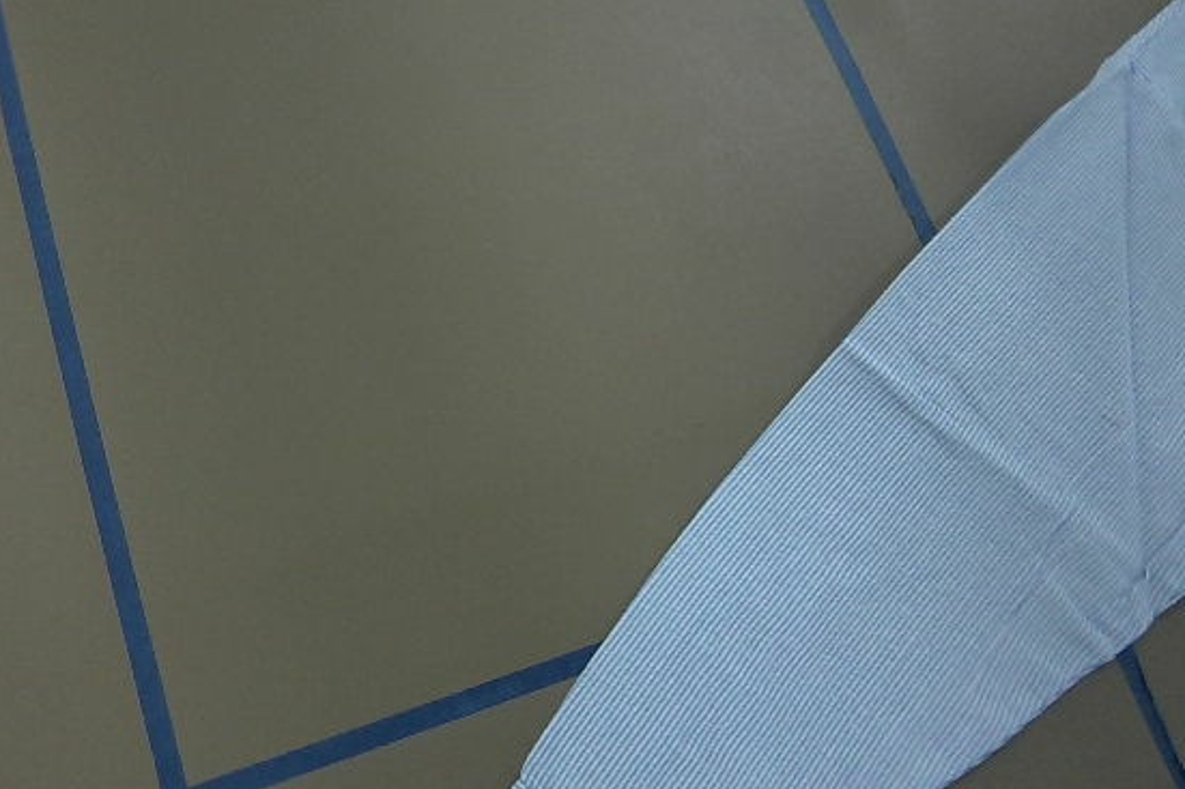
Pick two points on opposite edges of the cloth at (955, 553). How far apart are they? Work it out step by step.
Real size ≈ 17.2 cm
Edge pixels: (788, 408), (1090, 670)
Size in the image = √((1090 − 788)² + (670 − 408)²) = 400 px
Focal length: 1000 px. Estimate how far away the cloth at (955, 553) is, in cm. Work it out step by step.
Depth = focal length × real size ÷ size in the image = 1000 × 17.2 ÷ 400 = 43.0 cm
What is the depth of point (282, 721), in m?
0.408
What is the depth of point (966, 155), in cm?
50.2
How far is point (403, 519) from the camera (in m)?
0.433
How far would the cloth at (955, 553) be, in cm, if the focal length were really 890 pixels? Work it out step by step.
Depth = focal length × real size ÷ size in the image = 890 × 17.2 ÷ 400 = 38.3 cm
